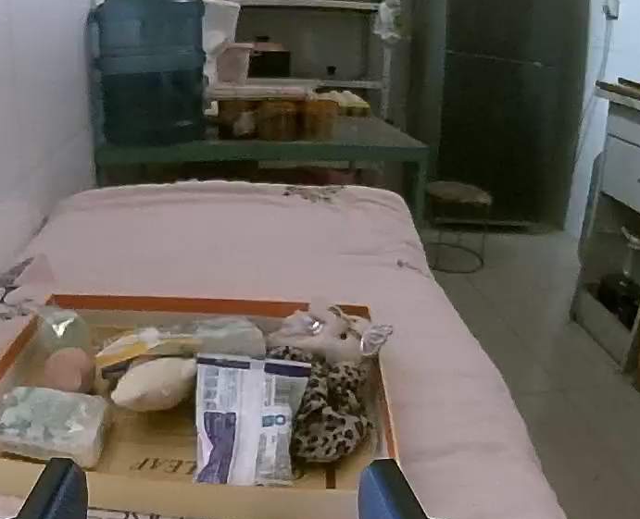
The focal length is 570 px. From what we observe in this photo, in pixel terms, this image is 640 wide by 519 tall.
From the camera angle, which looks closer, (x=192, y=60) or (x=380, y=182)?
(x=192, y=60)

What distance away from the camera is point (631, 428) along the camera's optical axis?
1.24 m

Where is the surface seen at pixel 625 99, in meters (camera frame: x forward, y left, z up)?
(1.367, -0.848, 0.450)

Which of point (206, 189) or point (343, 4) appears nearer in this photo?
point (206, 189)

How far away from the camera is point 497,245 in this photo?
235.0cm

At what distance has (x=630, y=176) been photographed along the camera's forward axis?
1434mm

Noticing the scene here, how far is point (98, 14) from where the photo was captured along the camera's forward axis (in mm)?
1184

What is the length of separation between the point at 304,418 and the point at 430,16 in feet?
7.47

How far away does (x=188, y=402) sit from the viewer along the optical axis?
40.9 cm

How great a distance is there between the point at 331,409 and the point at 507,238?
2.22m

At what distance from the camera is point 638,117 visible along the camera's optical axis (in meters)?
1.36

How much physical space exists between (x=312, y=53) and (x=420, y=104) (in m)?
0.53

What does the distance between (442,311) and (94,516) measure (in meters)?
0.41

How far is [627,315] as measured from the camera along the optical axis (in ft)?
5.00

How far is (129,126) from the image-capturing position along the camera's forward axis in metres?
1.32

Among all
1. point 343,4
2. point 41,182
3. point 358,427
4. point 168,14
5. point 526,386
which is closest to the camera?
point 358,427

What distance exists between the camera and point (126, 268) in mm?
636

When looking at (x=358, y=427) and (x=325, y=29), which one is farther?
(x=325, y=29)

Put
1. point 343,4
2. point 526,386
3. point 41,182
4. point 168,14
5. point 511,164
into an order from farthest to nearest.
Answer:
1. point 511,164
2. point 343,4
3. point 526,386
4. point 168,14
5. point 41,182

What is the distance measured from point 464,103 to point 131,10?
4.947 feet

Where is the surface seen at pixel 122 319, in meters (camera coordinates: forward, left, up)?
(0.503, 0.181, -0.054)

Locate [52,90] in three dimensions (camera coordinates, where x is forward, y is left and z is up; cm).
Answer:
(91.2, 46.5, 31.6)

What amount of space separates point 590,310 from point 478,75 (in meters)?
1.11
